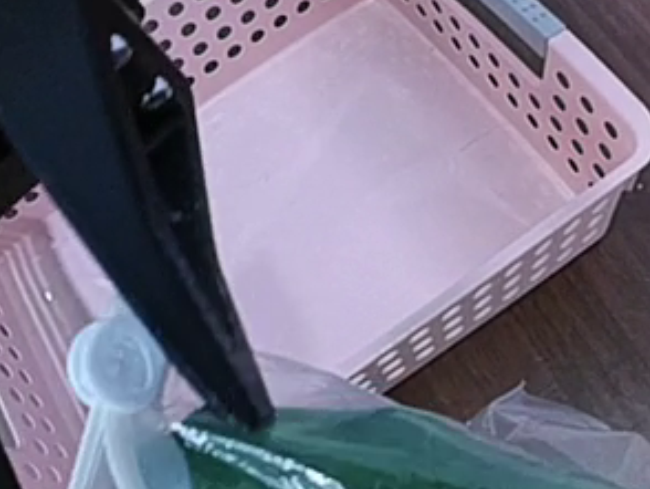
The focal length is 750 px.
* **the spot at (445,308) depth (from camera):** 25.7 centimeters
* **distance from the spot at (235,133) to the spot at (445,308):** 18.5 centimeters
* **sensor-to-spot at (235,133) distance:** 39.7 centimeters
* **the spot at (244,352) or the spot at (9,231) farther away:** the spot at (9,231)
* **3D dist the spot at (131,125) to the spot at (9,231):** 32.3 centimeters
